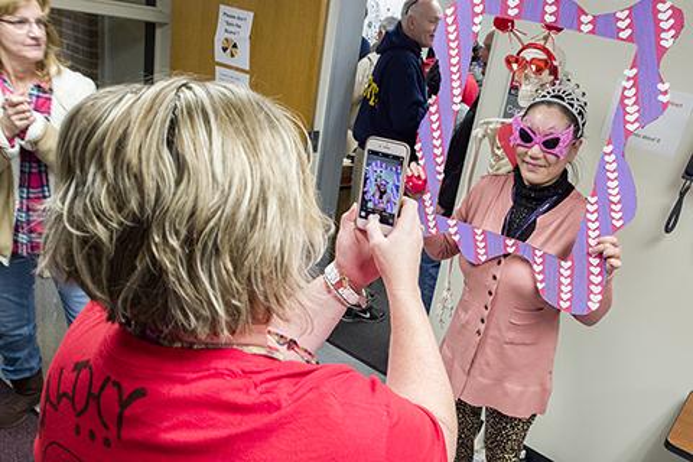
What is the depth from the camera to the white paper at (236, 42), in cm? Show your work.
Edge pixels: (235, 7), (231, 66)
Actual size across the line of sight ≈ 25.0 cm
Size in the image = √((235 − 231)² + (66 − 7)²) = 59 px
Focal length ≈ 550 px
Distance from the camera = focal length × actual size ÷ size in the image = 550 × 25.0 ÷ 59 = 233.1 cm
